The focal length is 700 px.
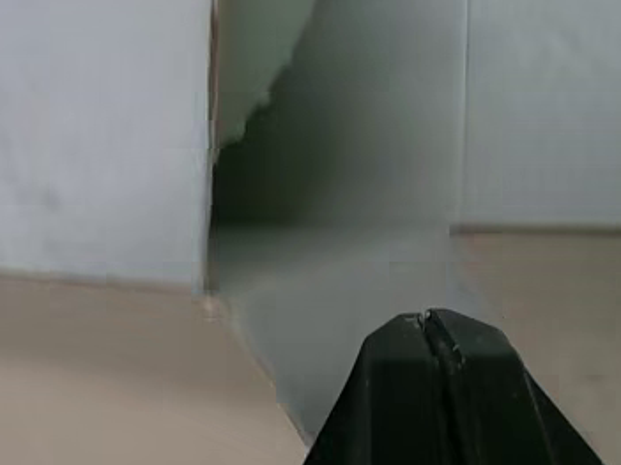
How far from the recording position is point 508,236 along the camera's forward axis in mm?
147

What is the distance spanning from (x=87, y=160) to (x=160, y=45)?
0.02m

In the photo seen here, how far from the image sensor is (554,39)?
0.14 metres

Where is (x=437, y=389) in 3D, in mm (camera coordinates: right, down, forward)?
(13, 16, 70)

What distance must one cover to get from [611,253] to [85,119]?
0.10 meters

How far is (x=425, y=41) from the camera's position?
16.0 centimetres

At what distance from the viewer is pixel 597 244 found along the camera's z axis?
136 millimetres

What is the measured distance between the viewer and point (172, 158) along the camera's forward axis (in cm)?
8.5

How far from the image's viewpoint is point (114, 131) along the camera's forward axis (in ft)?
0.30

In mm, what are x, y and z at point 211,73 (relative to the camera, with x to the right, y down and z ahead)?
(-11, -18, 82)

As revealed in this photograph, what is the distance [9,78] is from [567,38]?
4.09 inches

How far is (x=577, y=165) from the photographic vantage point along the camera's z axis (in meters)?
0.14

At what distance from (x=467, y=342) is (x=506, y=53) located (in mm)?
92

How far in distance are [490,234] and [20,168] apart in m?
0.09

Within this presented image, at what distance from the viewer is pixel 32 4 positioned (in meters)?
0.10

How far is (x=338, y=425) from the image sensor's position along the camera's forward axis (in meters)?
0.07

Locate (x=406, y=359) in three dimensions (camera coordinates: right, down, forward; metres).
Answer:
(0.010, 0.014, 0.074)
